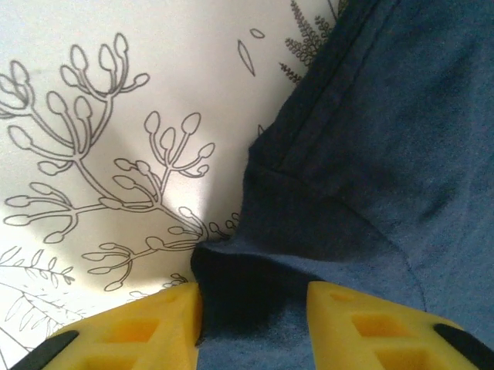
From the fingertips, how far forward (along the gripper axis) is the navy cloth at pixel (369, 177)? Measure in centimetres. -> 1.5
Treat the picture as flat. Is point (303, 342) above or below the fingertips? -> below
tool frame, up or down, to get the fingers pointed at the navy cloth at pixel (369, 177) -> up
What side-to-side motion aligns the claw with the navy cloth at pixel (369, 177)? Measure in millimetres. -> 35 right
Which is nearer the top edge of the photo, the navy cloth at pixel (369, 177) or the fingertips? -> the navy cloth at pixel (369, 177)
